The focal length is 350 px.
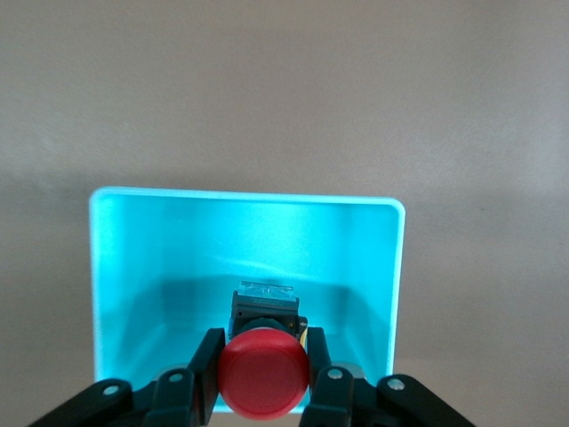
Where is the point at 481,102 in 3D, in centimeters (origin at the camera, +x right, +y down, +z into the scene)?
(12.6, -7.4, 22.1)

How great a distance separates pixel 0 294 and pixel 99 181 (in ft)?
0.33

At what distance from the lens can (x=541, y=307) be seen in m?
0.24

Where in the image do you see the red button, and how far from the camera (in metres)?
(263, 374), 0.138 metres

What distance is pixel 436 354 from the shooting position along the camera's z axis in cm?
24.2

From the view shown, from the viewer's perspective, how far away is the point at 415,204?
0.747 feet

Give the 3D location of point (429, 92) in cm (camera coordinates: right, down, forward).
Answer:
(9.1, -8.0, 21.9)

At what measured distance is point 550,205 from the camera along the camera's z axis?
0.758 ft

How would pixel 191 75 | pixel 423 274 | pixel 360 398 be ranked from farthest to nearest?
pixel 423 274 → pixel 191 75 → pixel 360 398

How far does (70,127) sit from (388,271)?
209mm

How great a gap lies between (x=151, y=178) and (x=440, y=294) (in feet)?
0.68

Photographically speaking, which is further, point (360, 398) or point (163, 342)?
point (163, 342)

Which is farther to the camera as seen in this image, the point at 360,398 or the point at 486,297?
the point at 486,297

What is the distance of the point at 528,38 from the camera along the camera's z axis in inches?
8.54

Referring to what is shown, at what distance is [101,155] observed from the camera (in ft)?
0.71

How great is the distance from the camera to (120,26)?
208 millimetres

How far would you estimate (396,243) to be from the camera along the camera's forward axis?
0.16 metres

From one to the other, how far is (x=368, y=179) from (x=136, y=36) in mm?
169
